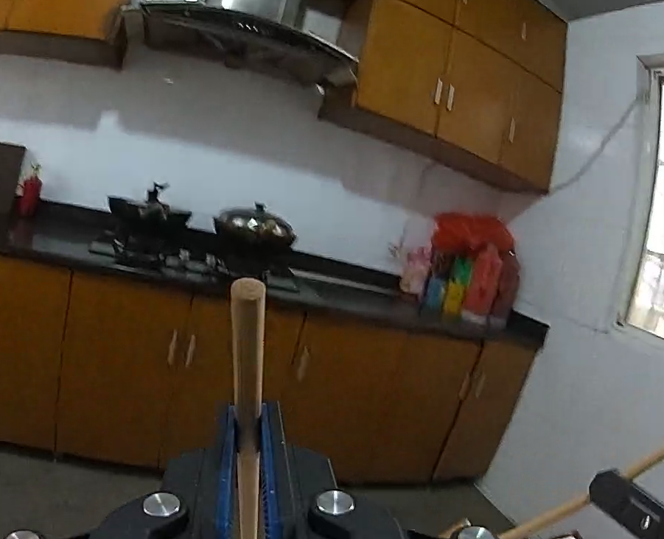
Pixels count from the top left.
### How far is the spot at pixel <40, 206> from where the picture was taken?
61.2 inches

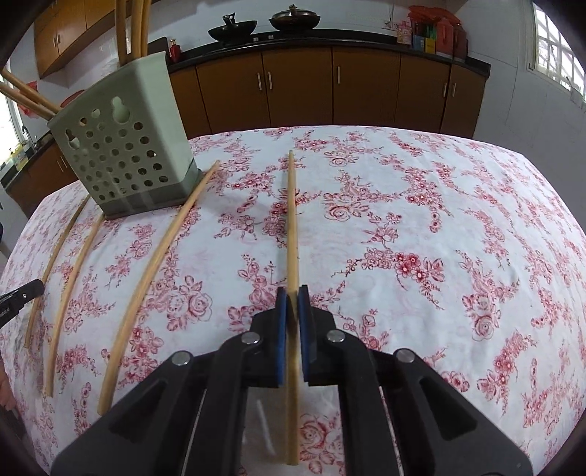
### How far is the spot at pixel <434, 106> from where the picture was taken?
41.6 inches

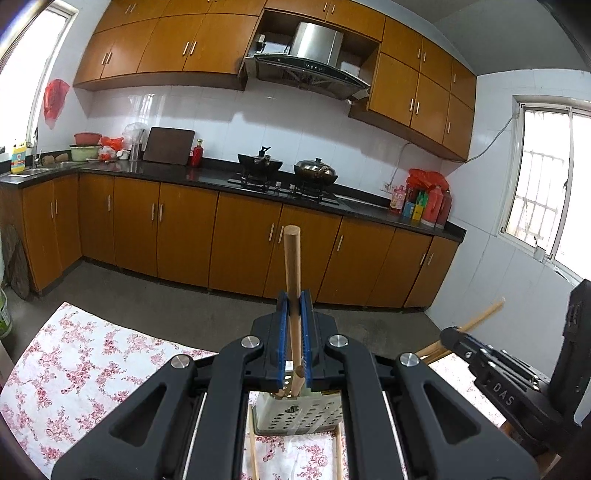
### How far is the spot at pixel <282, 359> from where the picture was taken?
2.8 inches

